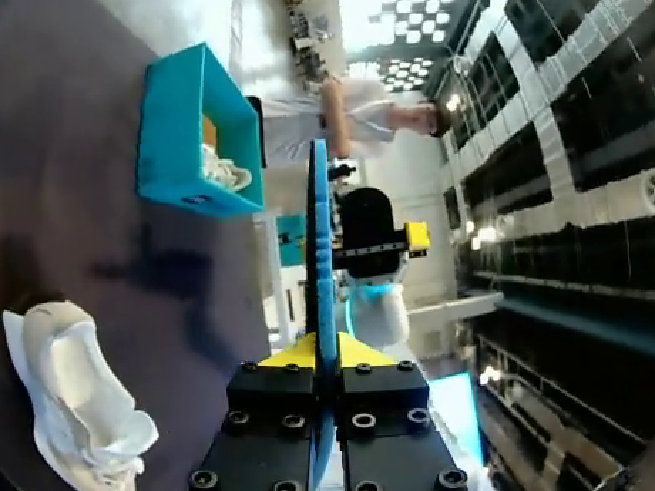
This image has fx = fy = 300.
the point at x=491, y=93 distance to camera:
196.9 inches.
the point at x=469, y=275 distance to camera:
278.4 inches.
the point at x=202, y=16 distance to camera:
87.0 inches.
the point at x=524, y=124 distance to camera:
162.9 inches.
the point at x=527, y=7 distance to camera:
115.2 inches.
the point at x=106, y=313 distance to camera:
13.6 inches.
